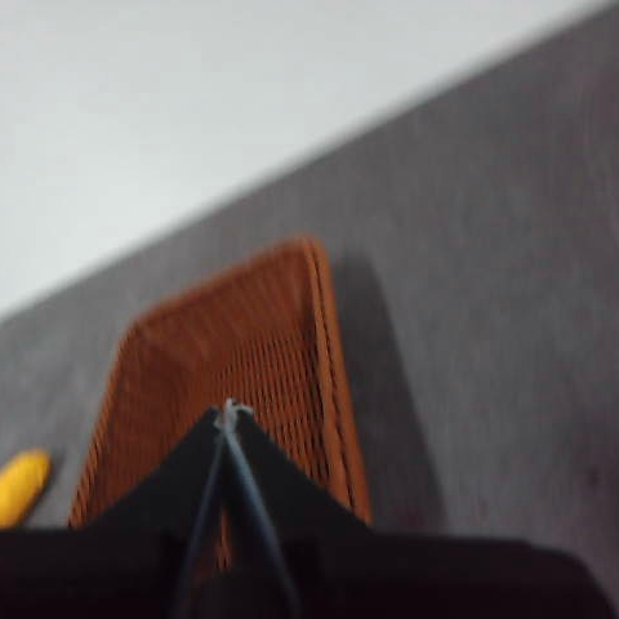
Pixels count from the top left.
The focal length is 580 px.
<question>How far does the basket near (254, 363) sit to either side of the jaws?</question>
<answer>right by 0.7 inches</answer>
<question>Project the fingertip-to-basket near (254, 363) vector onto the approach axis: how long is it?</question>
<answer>~11.8 inches</answer>
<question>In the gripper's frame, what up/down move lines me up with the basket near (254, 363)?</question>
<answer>down by 5.4 inches</answer>
